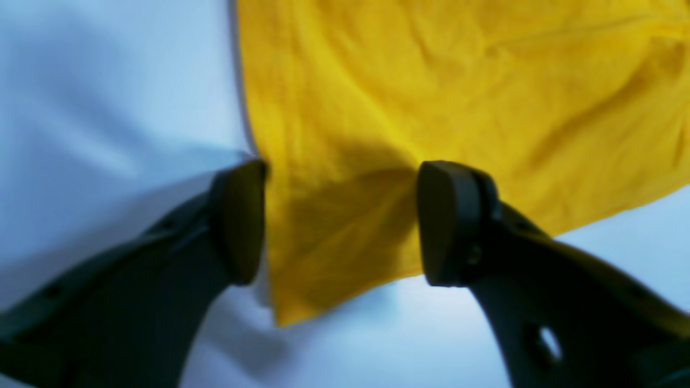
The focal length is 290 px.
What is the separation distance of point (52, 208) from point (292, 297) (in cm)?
8.9

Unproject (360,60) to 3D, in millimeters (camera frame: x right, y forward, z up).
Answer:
(4, 110, 51)

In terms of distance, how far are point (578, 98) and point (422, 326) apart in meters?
0.116

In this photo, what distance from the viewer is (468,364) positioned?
0.122 m

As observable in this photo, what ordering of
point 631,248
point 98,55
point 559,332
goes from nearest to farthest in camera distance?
point 559,332, point 98,55, point 631,248

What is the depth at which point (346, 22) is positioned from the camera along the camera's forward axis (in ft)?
0.349

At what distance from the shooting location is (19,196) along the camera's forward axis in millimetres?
98

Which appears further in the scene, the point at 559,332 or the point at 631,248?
the point at 631,248

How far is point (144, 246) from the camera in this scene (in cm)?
6.3

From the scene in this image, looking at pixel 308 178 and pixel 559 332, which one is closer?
pixel 559 332

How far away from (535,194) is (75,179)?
0.175 meters

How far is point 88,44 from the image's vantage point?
9.6 centimetres

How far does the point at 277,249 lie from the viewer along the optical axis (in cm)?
11.1

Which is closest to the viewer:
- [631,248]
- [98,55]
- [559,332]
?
[559,332]

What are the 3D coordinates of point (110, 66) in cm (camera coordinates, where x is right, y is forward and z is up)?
(-8.1, 9.7, 4.4)

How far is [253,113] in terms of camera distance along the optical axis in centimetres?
10.5

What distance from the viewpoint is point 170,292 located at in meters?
0.068

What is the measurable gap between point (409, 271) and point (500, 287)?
0.044 meters

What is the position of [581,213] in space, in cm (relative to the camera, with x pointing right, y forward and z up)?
(10.1, 12.7, -0.7)

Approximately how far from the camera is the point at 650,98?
12.3cm

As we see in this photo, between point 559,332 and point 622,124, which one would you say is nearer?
point 559,332

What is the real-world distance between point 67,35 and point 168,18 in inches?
1.30

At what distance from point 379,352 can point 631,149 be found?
13.8cm
